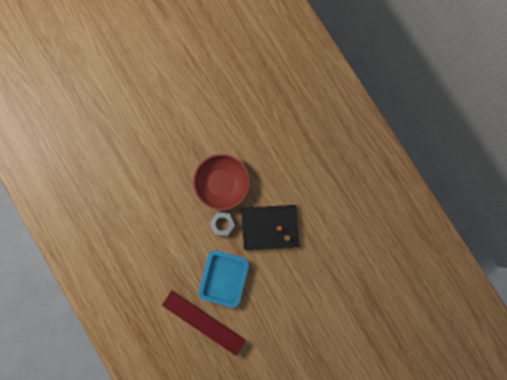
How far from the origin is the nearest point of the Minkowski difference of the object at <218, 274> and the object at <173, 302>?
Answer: around 1.5 cm
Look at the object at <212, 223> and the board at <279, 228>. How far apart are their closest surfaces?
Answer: around 1.1 cm
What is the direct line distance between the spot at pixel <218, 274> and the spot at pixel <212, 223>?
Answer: around 7.6 cm
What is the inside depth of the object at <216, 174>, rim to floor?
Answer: around 2.4 cm
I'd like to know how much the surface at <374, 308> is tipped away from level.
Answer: around 0 degrees
